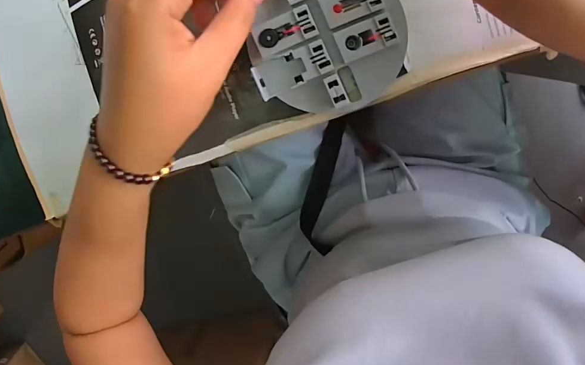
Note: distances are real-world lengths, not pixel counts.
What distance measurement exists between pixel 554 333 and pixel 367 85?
0.19 metres

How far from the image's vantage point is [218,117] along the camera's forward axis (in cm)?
25.6

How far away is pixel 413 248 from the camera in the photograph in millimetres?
313

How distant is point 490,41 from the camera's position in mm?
221

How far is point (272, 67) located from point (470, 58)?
14.0cm

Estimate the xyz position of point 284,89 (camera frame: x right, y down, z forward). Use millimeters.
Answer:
(-6, -60, 232)

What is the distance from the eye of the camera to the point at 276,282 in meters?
0.45

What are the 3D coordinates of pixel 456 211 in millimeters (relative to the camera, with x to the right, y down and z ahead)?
(159, 31, 335)

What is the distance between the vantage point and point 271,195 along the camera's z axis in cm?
42.3

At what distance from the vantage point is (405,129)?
0.40 m

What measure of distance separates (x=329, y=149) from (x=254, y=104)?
0.19 meters

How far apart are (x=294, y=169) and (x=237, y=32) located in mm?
248

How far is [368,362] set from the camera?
0.583ft

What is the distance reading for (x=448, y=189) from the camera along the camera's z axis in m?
0.35

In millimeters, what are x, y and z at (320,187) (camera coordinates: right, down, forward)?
(31, 5, 413)

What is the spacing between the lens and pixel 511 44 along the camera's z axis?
8.74 inches
